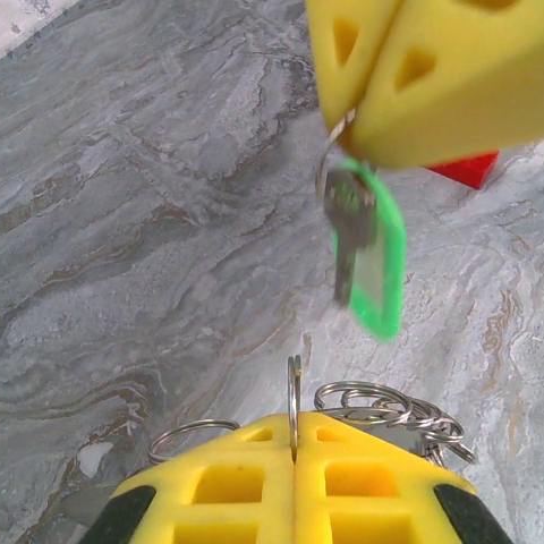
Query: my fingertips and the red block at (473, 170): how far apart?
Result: 32.5cm
